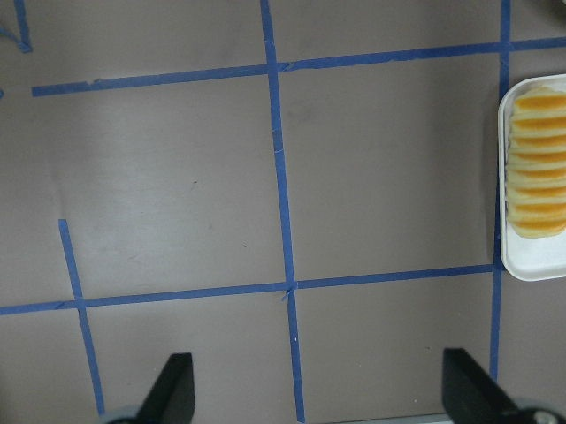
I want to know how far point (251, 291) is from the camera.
47.6 cm
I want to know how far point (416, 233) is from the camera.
46.1 cm
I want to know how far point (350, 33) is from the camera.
41.3 cm
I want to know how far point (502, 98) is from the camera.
42.7 cm
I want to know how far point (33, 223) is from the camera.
45.6 cm
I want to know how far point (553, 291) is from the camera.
47.7 cm
